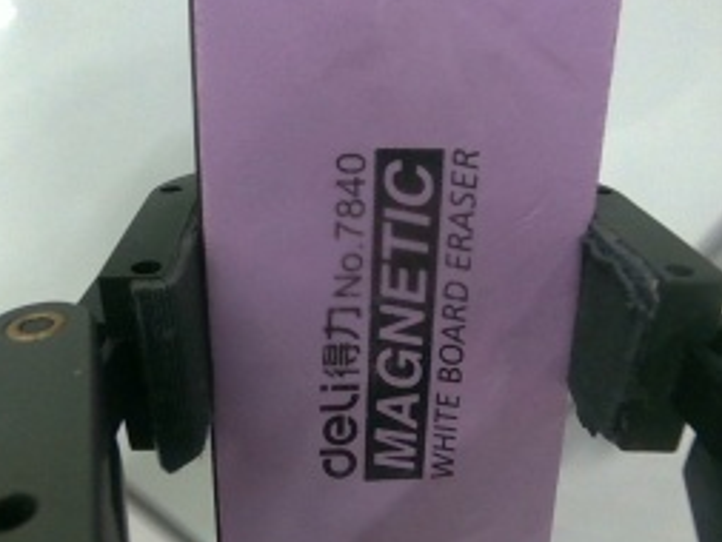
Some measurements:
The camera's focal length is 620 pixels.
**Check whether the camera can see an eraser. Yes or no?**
yes

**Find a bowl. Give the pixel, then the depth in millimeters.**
This photo doesn't show any bowl.

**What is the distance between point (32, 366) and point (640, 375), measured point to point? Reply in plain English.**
Around 74 millimeters.

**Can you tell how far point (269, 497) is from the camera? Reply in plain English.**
99 millimeters from the camera.

